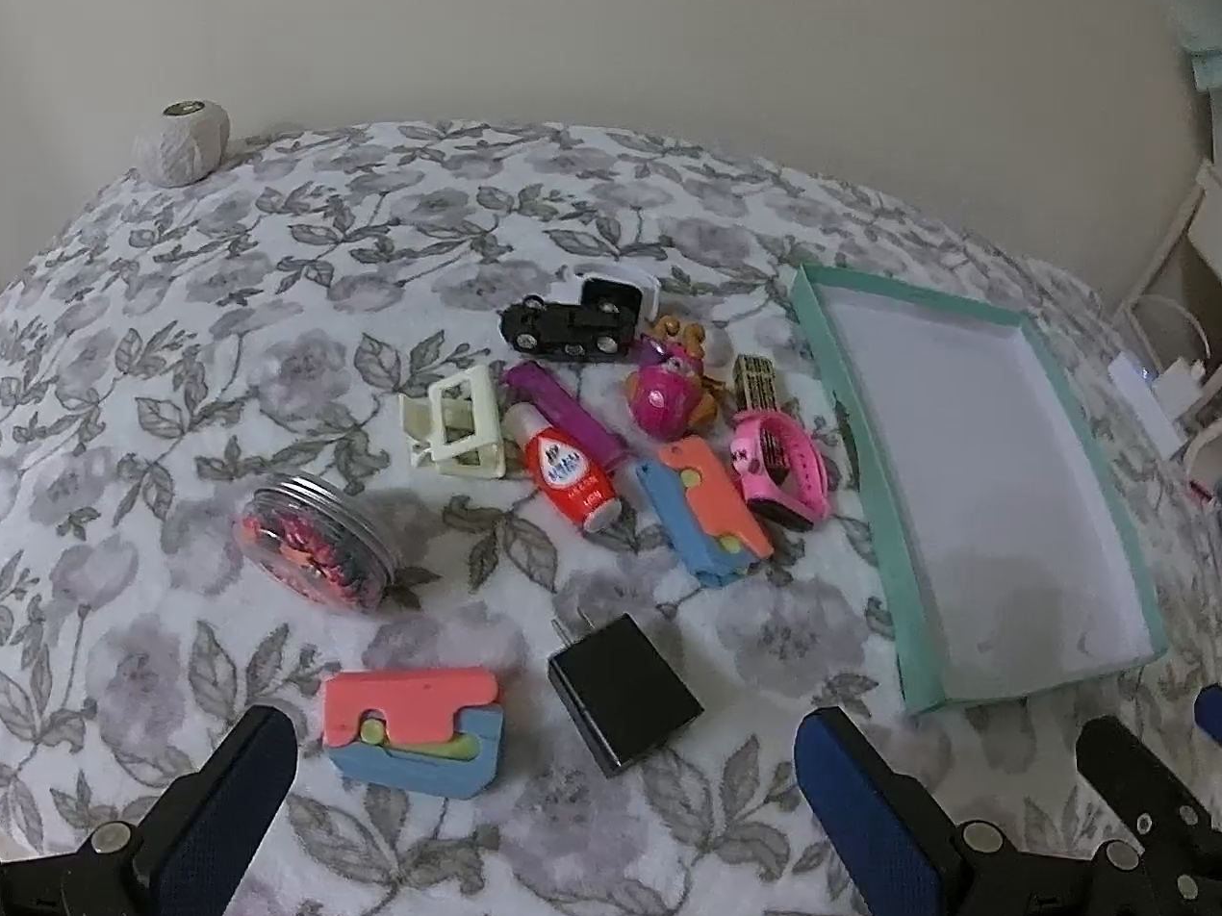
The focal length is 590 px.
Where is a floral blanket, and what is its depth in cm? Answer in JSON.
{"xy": [546, 893], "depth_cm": 20.3}
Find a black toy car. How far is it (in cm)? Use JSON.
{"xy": [570, 327], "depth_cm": 31.2}
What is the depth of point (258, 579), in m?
0.264
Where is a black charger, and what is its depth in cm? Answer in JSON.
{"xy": [624, 693], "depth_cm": 21.5}
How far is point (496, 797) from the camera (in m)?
0.222
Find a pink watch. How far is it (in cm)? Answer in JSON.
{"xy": [781, 464], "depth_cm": 28.2}
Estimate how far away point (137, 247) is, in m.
0.415
